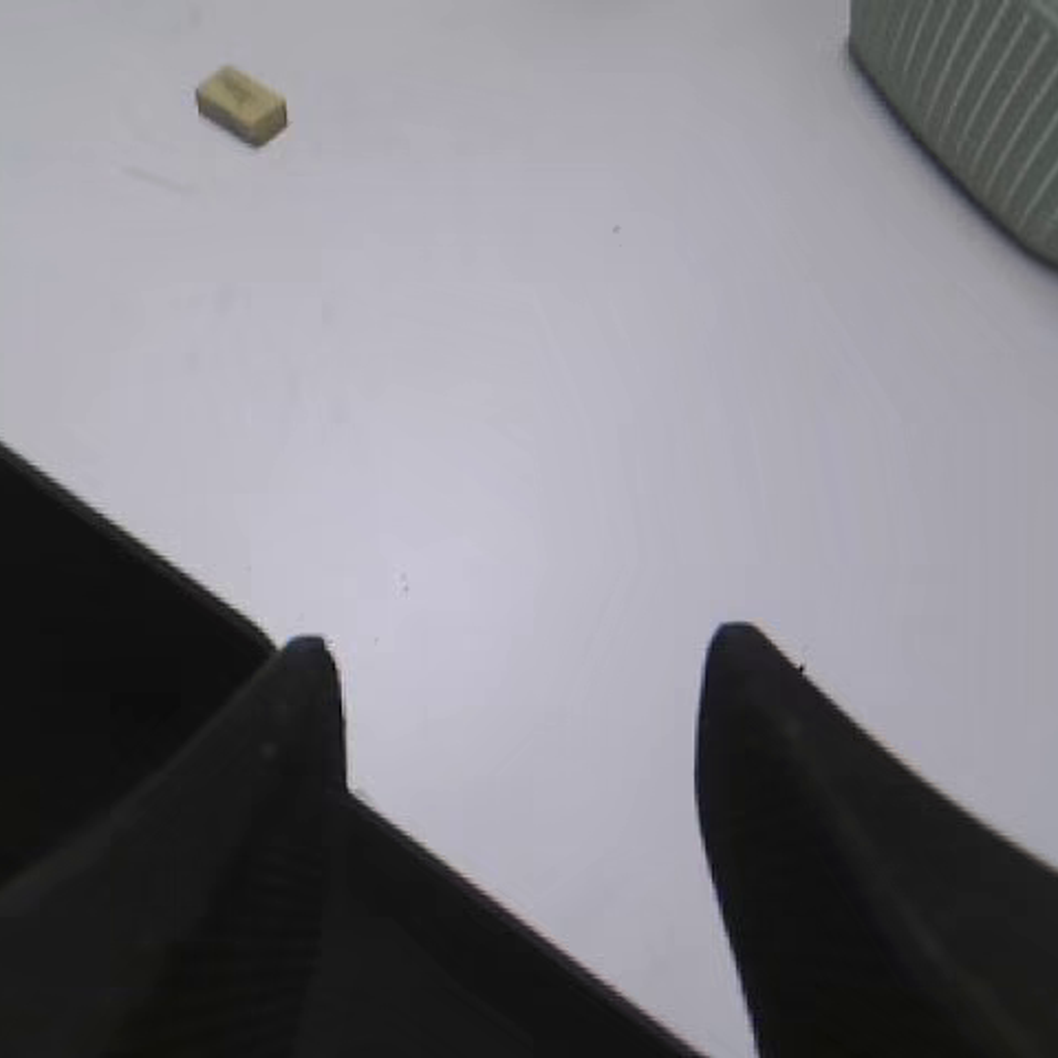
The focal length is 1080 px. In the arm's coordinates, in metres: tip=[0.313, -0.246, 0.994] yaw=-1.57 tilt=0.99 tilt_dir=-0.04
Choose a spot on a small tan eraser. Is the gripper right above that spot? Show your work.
Small tan eraser: pixel (232, 98)
Going straight down, the gripper lands at: (466, 989)
Gap right in the image ≈ -0.103 m
Gap up in the image ≈ 0.333 m
Image right, in the arm's axes = (cos(yaw), sin(yaw)) = (cos(-1.57), sin(-1.57)) = (0.001, -1.000)
Image up, in the arm's axes = (-sin(yaw), cos(yaw)) = (1.000, 0.001)
Move = gap right × image right + gap up × image up = -0.103 × (0.001, -1.000) + 0.333 × (1.000, 0.001) = (0.333, 0.103) m
New position = tip + move = (0.313, -0.246) + (0.333, 0.103) = (0.646, -0.143) m
Length of the move = √(0.333² + 0.103²) = 0.349 m
Lined up (within 0.02 m)? 0.349 ≥ 0.02, so no
